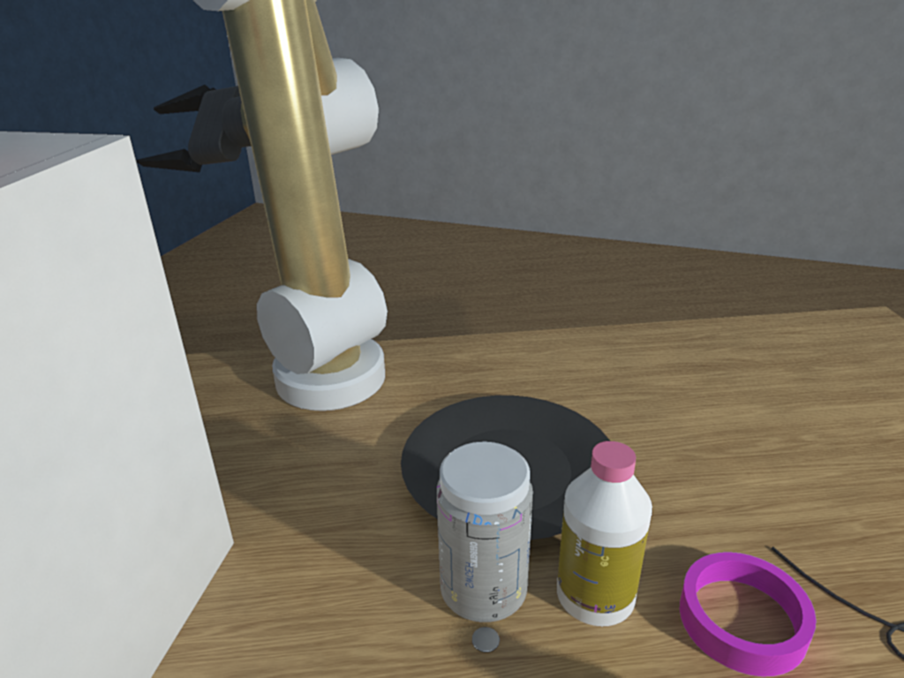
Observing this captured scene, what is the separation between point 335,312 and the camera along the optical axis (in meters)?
0.732

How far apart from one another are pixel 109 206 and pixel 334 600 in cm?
34.4

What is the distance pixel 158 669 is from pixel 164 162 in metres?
0.593

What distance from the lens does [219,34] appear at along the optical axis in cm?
371.4

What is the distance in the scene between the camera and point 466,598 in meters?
0.510

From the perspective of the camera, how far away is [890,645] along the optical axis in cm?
50.0

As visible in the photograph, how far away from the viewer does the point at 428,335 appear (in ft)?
9.082

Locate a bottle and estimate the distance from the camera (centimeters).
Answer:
(603, 538), 47.4 centimeters

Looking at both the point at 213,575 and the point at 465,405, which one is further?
the point at 465,405

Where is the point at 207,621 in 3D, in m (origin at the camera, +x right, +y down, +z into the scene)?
(-0.194, 0.224, 0.531)

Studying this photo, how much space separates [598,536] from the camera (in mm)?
475

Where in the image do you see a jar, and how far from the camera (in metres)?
(484, 531), 0.470 metres

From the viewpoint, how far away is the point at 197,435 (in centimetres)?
52.7

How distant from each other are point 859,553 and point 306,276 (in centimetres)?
58.3

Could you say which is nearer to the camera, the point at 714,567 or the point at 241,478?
the point at 714,567

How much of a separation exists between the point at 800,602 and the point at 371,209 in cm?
372.5

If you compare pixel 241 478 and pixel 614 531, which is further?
pixel 241 478

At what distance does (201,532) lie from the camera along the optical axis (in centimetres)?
54.5

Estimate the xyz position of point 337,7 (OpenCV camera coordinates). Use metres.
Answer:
(-0.598, -1.734, 3.501)
